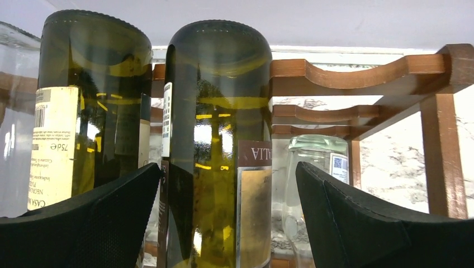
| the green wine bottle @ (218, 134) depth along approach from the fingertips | 8 millimetres |
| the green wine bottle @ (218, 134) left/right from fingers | left: 5 millimetres |
